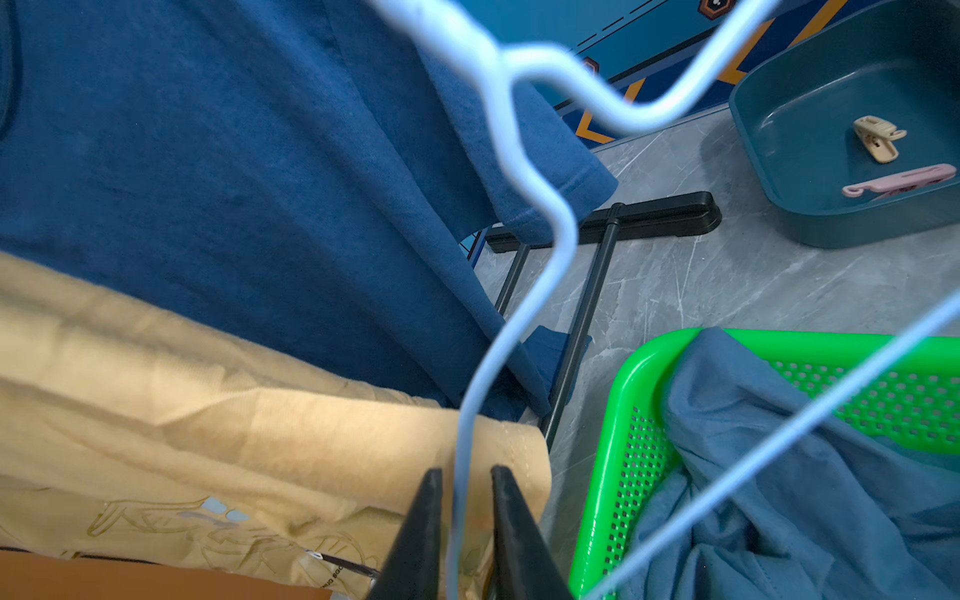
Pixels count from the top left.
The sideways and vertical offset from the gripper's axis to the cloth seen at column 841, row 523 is 21.9 cm right and 11.4 cm down.
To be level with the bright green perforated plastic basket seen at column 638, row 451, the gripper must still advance 13.5 cm.
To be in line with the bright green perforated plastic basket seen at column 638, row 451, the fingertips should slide 14.3 cm right.
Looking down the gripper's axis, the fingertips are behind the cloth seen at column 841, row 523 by 5.7 cm.
